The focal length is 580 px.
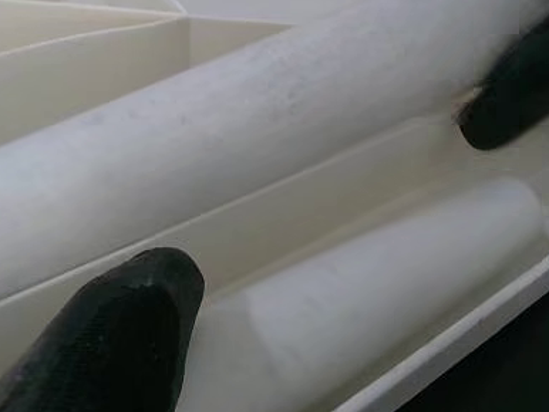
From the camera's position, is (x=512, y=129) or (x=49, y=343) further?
(x=512, y=129)

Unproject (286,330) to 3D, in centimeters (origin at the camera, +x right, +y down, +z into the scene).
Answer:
(0.2, 2.3, 11.0)

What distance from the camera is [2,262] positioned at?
0.351 feet

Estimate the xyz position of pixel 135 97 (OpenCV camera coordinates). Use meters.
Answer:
(-0.028, -0.022, 0.121)

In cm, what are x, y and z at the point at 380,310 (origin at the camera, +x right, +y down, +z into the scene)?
(2.2, 2.2, 11.8)

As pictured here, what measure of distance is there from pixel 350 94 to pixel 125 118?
48 mm

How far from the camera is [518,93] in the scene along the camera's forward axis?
0.472 feet

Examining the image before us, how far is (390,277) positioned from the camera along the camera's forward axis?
0.123 metres

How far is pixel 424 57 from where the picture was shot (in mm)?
132

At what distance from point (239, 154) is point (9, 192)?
0.043m

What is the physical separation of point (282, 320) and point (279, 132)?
0.131 feet

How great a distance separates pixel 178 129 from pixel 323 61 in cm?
3.5

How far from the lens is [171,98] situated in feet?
0.391

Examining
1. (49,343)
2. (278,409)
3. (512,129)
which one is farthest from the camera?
(512,129)

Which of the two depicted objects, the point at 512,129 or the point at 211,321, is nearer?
the point at 211,321

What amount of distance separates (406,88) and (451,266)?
4.3cm

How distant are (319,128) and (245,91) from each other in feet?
0.062

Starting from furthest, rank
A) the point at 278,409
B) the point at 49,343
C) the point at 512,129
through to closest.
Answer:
1. the point at 512,129
2. the point at 278,409
3. the point at 49,343

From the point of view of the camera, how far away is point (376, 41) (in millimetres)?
128

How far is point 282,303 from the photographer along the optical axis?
114 millimetres

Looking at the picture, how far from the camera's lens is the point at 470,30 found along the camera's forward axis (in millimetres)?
134

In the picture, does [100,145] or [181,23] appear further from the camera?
[181,23]

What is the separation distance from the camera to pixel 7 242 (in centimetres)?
10.7
